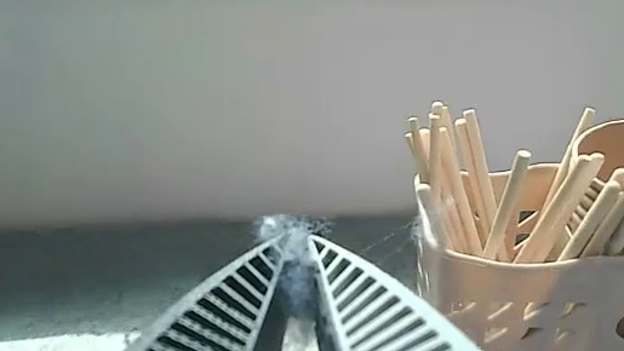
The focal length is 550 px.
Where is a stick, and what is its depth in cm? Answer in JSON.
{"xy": [607, 199], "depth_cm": 20.8}
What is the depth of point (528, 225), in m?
0.271
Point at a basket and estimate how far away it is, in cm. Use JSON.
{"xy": [545, 320], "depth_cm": 23.6}
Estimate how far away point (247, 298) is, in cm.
10.8
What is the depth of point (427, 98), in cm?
46.5
